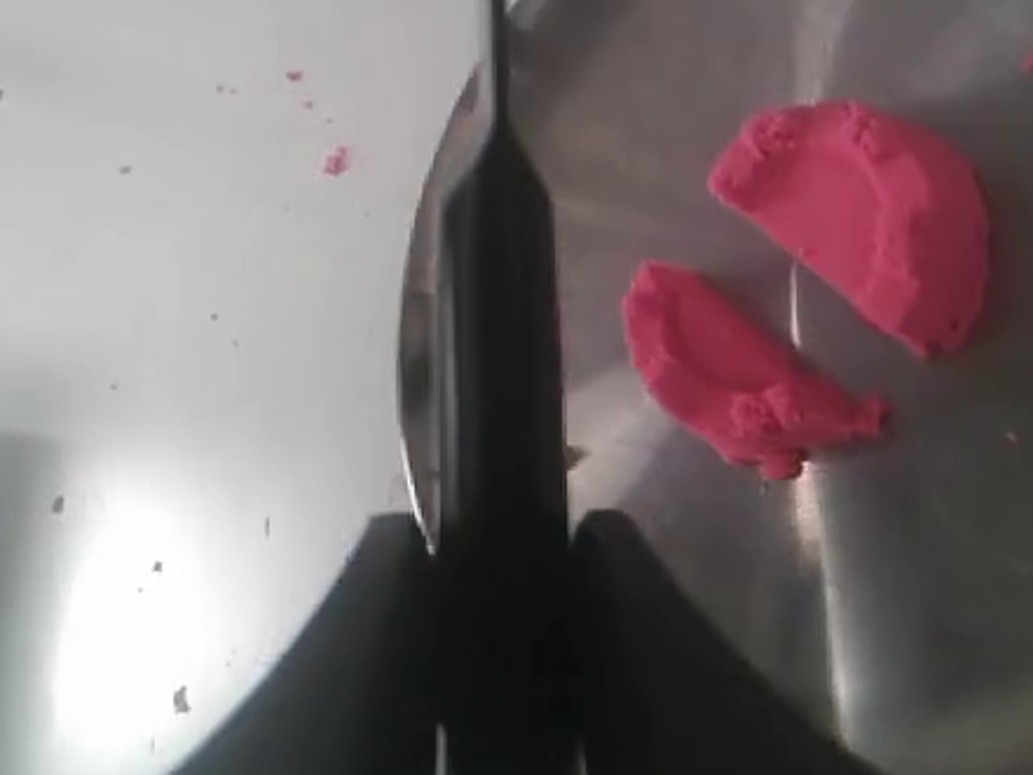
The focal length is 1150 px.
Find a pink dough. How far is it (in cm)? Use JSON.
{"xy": [865, 195], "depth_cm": 26.4}
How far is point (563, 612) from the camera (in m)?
0.11
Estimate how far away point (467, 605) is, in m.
0.11
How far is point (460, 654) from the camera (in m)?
0.11
